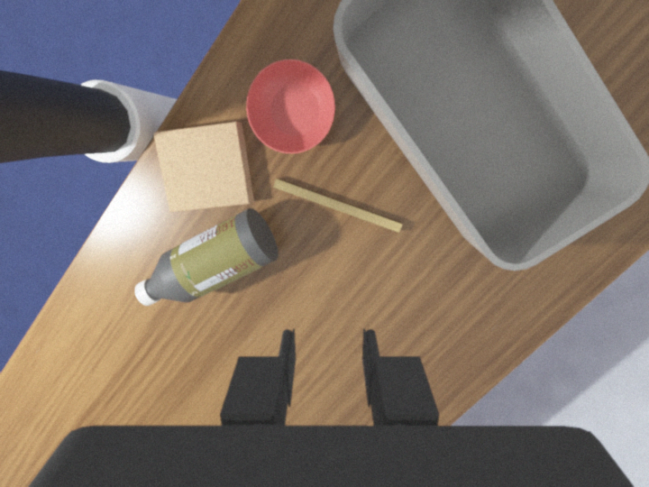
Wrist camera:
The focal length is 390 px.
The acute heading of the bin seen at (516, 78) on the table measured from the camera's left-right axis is 52°.
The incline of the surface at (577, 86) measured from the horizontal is 90°.
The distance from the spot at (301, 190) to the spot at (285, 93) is 109 millimetres.
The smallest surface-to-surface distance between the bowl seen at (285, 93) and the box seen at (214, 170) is 19 millimetres.
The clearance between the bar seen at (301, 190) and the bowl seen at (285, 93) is 36 millimetres.
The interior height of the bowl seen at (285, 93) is 30 millimetres.
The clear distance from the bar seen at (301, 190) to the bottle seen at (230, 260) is 34 millimetres.
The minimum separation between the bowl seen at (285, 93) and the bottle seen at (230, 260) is 71 millimetres.
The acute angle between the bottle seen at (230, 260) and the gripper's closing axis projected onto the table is 27°.
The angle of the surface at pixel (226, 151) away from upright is 90°.
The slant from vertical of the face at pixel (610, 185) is 0°.
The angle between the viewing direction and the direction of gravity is 15°.
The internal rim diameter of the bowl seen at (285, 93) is 91 millimetres.
